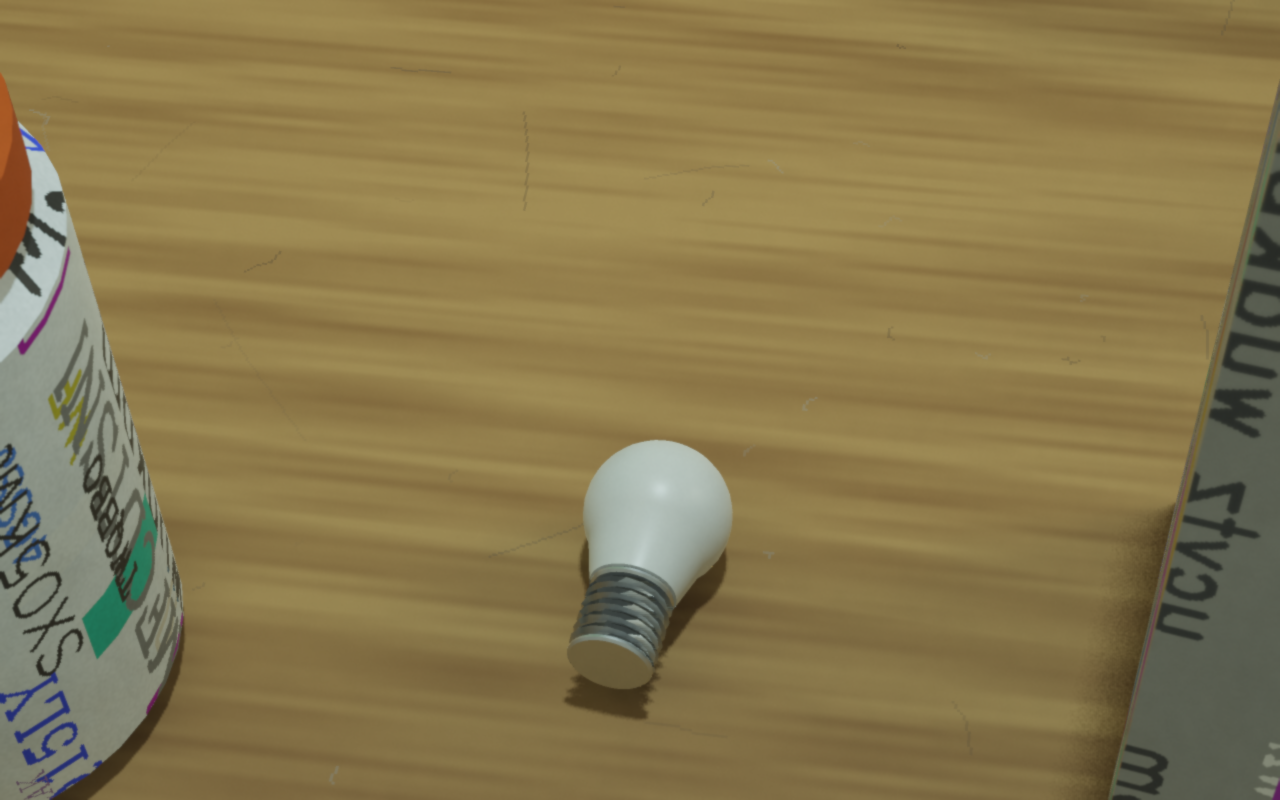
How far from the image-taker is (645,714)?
365 millimetres

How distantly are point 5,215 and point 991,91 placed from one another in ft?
0.725

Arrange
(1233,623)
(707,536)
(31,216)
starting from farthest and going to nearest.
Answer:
(707,536)
(31,216)
(1233,623)

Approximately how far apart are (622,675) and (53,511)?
0.091m

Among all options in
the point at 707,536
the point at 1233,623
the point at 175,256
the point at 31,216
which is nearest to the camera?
the point at 1233,623

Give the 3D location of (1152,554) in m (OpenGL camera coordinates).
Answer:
(0.083, -0.025, -0.382)

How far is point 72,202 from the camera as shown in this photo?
1.443 feet

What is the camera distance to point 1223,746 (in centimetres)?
27.9

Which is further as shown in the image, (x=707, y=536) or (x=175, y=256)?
(x=175, y=256)

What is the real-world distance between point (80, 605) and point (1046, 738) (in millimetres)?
146

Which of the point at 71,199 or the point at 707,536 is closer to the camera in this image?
the point at 707,536

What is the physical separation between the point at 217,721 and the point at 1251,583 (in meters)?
0.176

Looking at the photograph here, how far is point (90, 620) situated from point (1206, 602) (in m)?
0.160

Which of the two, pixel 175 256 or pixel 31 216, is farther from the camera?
pixel 175 256

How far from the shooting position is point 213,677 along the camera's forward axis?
37.2 centimetres

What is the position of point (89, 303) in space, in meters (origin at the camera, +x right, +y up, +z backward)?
(-0.074, 0.013, -0.318)

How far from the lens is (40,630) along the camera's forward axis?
0.326m

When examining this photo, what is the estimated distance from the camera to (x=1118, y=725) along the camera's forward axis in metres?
0.362

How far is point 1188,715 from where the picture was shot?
0.276m

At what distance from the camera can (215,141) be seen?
0.449m

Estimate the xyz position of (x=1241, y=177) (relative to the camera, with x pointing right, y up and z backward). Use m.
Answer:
(0.111, 0.041, -0.436)

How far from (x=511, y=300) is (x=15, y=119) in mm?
138

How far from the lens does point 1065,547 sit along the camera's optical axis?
38.3cm
